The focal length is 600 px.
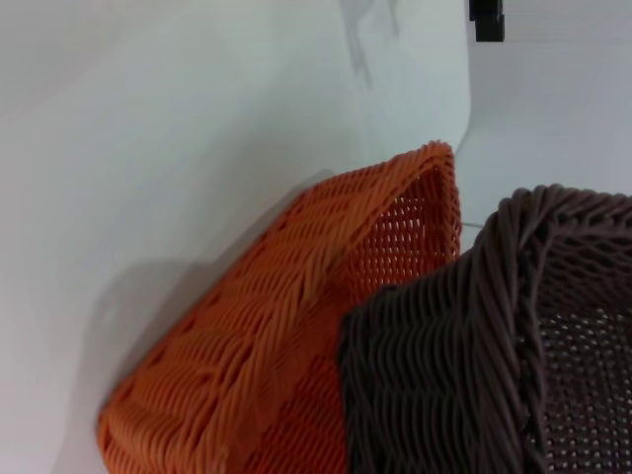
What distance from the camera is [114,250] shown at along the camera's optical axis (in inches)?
10.66

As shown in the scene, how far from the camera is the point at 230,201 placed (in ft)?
1.10

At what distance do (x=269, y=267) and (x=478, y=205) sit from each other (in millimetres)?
511

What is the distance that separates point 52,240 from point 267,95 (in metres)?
0.16

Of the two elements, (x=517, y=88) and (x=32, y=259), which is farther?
(x=517, y=88)

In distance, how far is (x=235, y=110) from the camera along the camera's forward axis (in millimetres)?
327

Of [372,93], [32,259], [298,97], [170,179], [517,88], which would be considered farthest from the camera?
[517,88]

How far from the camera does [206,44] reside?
11.78 inches

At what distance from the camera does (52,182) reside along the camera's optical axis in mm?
239

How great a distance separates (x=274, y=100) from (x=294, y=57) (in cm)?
3.3

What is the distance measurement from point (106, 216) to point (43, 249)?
3.2 centimetres

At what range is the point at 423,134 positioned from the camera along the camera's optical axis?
1.886ft

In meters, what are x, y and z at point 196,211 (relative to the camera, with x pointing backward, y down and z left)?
(-0.313, -0.014, 0.066)

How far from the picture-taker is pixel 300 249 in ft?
0.99

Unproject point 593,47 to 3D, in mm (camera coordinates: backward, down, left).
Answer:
(-649, -205, -291)

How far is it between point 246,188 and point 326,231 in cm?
6.9

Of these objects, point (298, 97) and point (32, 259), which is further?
point (298, 97)

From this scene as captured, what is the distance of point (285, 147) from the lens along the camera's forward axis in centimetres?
37.6

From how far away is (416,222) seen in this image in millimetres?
428

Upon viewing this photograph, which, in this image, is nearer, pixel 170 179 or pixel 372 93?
pixel 170 179

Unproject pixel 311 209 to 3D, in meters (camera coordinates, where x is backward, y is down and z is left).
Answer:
(-0.351, -0.017, 0.007)

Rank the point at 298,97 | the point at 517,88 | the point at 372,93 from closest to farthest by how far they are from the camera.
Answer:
the point at 298,97 < the point at 372,93 < the point at 517,88

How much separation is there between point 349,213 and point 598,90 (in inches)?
19.04
